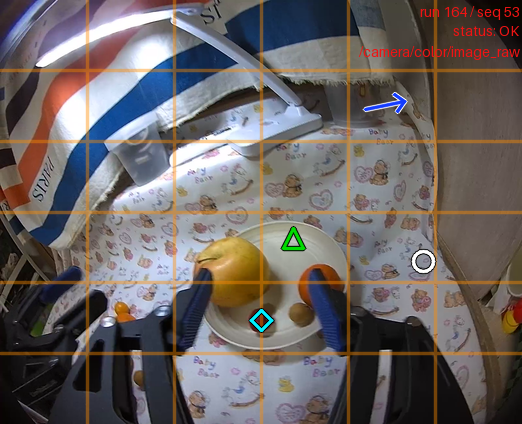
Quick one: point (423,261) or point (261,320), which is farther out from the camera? I'd go with point (423,261).
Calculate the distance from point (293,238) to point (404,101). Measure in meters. My estimate is 0.273 metres.
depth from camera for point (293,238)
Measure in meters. Around 0.298 metres.
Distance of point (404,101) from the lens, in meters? 0.196 metres from the camera.
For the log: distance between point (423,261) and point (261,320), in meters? Best guess: 0.250 metres.
